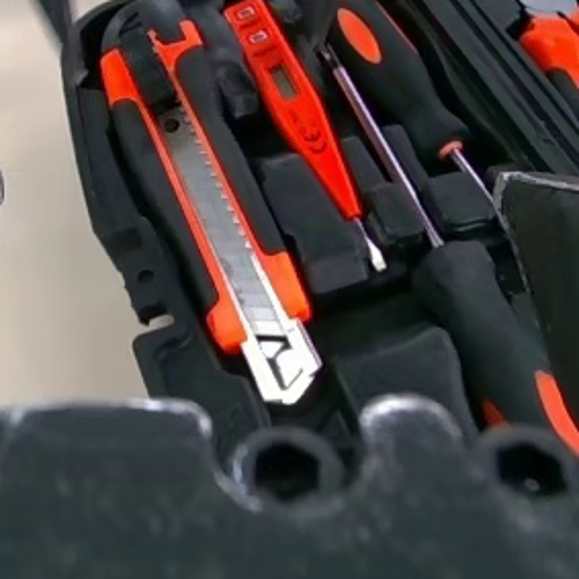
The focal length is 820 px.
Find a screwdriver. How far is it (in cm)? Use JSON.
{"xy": [367, 39], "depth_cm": 30.2}
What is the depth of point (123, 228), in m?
0.256
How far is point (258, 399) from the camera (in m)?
0.227
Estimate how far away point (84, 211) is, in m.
0.294
